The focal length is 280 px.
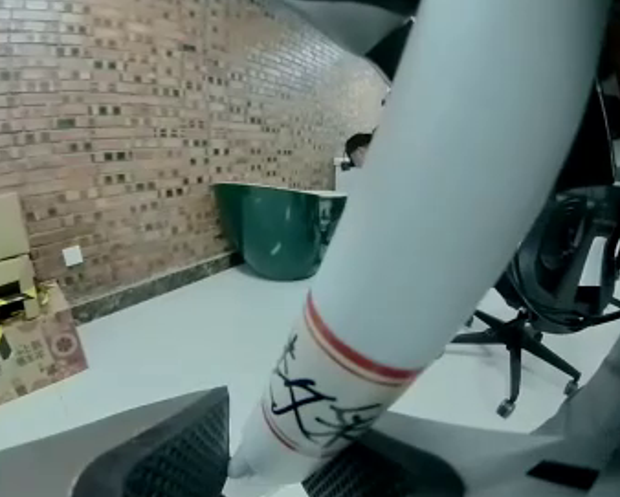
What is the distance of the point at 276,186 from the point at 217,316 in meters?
1.372

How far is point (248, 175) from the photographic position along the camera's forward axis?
2089mm

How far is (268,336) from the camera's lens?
1294 mm

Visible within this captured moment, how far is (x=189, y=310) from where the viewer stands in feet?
4.762

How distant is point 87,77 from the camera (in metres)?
0.961

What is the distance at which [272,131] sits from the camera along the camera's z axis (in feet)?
7.286

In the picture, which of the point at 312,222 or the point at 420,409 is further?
the point at 312,222

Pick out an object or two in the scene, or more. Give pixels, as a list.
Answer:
- red-banded handle [453,154]

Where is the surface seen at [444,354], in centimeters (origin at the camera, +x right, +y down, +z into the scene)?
(63.3, 48.6, 120.8)

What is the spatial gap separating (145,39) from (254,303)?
5.539 feet

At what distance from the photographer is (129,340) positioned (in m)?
1.125

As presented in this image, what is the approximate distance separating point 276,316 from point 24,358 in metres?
1.191

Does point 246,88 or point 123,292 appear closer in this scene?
point 123,292

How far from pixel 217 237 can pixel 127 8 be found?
1592mm

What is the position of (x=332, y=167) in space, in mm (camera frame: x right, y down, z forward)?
(282, -948, 3203)

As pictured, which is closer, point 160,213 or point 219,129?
point 160,213

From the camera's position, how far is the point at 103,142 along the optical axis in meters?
1.124

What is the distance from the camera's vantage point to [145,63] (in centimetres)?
120.1
